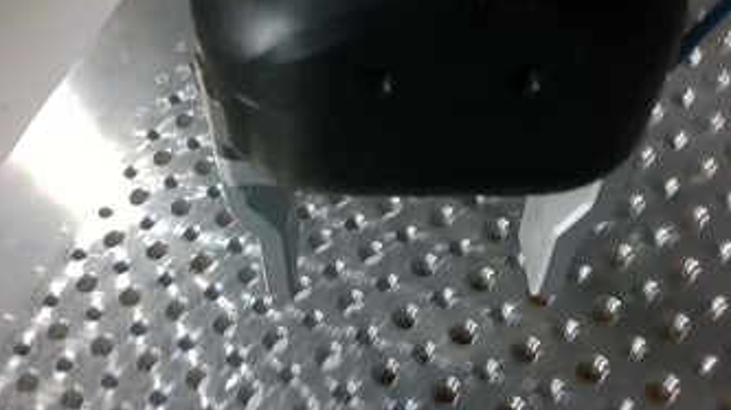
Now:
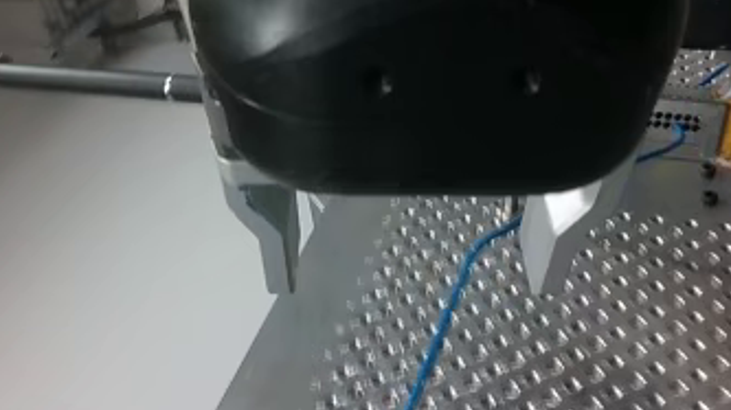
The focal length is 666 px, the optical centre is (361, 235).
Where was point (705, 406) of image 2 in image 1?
out of view
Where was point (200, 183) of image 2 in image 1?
out of view
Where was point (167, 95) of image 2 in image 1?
out of view
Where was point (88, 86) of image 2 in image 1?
out of view
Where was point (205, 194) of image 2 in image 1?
out of view
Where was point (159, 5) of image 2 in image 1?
out of view
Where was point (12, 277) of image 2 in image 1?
[30, 1]
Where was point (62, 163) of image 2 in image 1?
out of view
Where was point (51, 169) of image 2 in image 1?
out of view
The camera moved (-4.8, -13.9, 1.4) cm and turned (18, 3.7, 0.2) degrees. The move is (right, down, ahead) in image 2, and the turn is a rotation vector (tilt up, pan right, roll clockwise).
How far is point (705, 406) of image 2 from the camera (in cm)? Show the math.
Same point in image 1: out of view, so can't triangulate
Depth ≈ 33.5 cm
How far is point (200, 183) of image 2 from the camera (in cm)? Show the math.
Same point in image 1: out of view, so can't triangulate
Depth ≈ 170.2 cm
